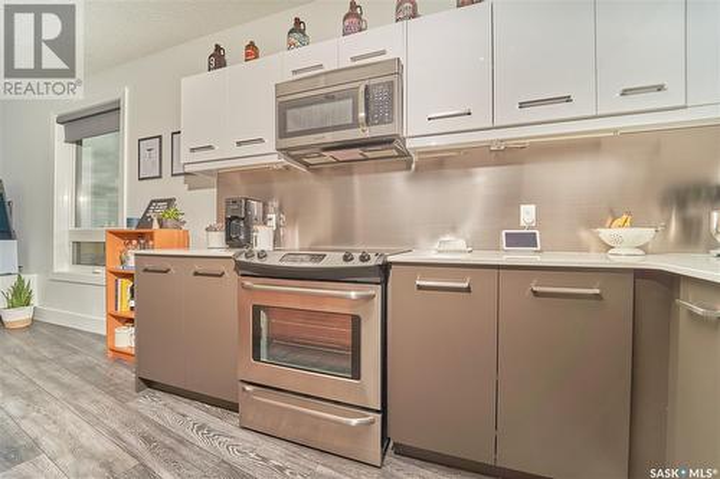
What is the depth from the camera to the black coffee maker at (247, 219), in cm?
204.7
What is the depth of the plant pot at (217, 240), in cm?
219.9
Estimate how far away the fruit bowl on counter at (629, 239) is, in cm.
134.7
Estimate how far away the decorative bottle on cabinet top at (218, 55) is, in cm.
223.6
